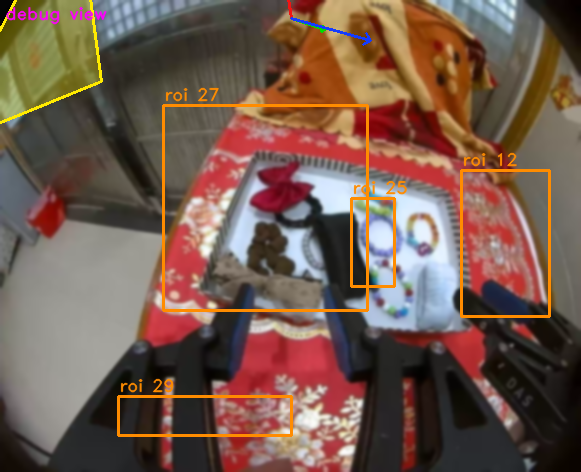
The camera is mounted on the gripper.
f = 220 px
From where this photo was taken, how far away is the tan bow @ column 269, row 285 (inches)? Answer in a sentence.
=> Seen from the camera, the tan bow @ column 269, row 285 lies at a depth of 8.8 inches.
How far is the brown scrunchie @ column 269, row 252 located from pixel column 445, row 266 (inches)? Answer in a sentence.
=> Taking depth into account, the brown scrunchie @ column 269, row 252 and pixel column 445, row 266 are 8.8 inches apart.
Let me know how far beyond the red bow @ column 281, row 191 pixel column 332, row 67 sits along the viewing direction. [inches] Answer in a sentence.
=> The camera's distance to pixel column 332, row 67 is greater than its distance to the red bow @ column 281, row 191 by 3.5 inches.
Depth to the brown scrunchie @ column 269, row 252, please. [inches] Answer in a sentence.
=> From the lens, the brown scrunchie @ column 269, row 252 is about 10.2 inches away.
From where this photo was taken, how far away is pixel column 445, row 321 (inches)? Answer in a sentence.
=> In camera coordinates, pixel column 445, row 321 has a depth of 7.9 inches.
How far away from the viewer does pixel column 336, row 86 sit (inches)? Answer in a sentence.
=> The camera is separated from pixel column 336, row 86 by 15.9 inches.
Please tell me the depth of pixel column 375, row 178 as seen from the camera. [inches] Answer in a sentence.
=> In this image, the depth of pixel column 375, row 178 is roughly 12.6 inches.
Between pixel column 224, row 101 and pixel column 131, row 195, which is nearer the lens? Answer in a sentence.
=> Of pixel column 131, row 195 and pixel column 224, row 101, the camera is closer to pixel column 224, row 101.
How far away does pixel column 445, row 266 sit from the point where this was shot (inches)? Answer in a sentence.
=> The depth of pixel column 445, row 266 is 9.1 inches.
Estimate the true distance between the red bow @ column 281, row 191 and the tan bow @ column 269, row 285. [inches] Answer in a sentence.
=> The direct distance between the red bow @ column 281, row 191 and the tan bow @ column 269, row 285 works out to 5.2 inches.
